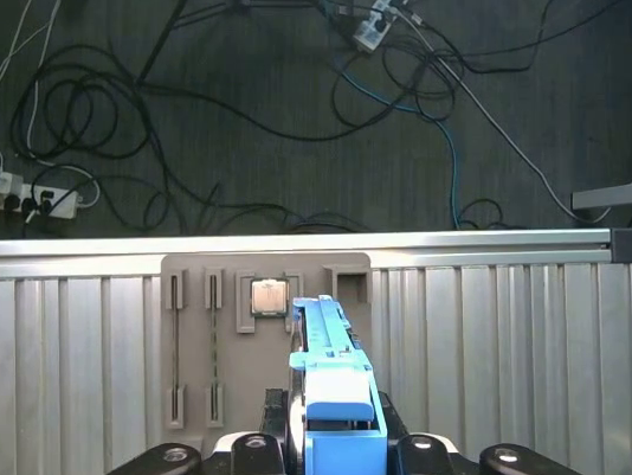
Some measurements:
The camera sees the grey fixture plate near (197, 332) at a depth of 0.448m.
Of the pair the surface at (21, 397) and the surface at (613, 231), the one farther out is the surface at (613, 231).
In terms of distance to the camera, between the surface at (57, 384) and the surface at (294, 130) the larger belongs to the surface at (294, 130).
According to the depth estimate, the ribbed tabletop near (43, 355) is 0.439m from the camera.
